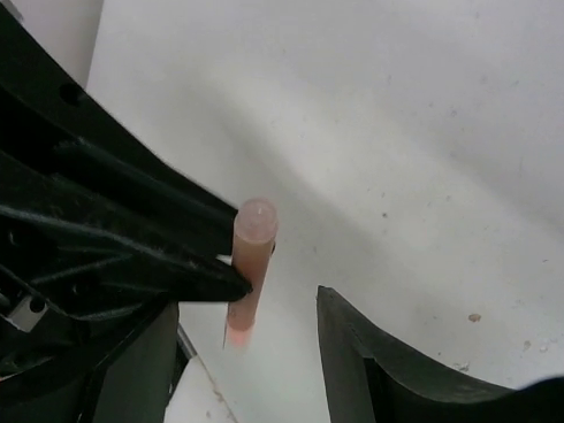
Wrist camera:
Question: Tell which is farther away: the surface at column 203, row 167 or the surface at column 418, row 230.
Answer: the surface at column 203, row 167

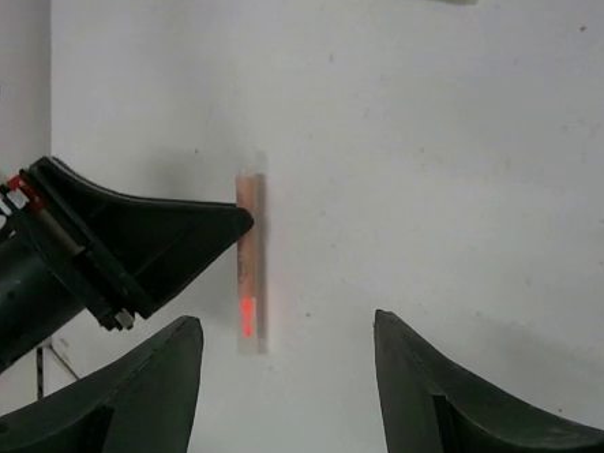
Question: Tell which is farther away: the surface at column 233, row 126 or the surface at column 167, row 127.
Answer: the surface at column 167, row 127

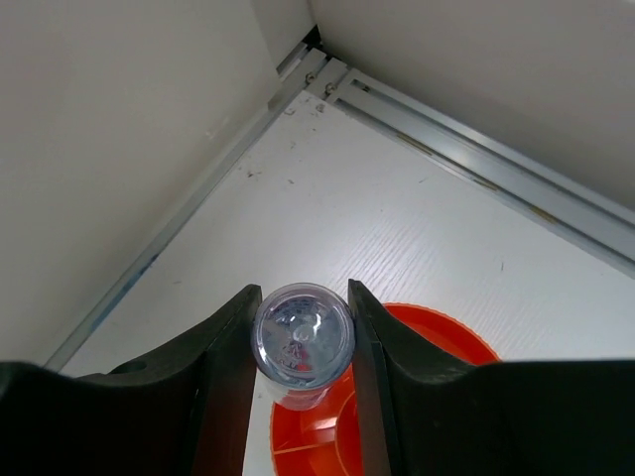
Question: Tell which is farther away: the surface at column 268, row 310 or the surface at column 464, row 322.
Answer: the surface at column 464, row 322

